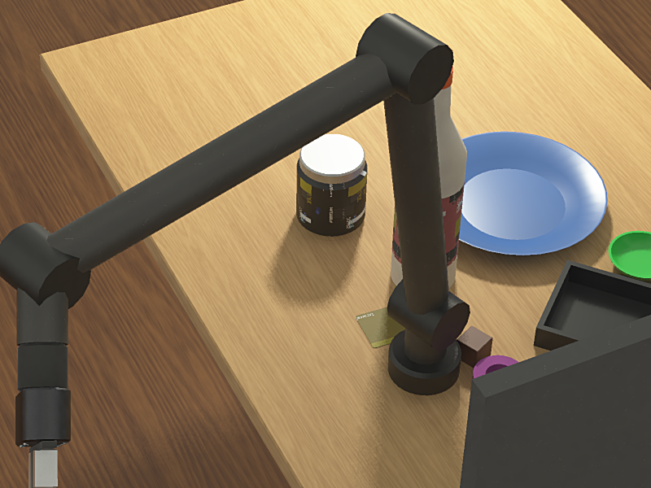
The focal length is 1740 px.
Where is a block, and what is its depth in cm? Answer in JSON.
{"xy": [474, 346], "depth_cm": 190.8}
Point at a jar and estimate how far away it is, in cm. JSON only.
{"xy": [331, 185], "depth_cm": 201.7}
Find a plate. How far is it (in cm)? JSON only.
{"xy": [528, 194], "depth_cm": 213.1}
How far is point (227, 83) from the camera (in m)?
2.288
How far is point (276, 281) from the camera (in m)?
2.018
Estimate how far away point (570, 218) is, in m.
2.096
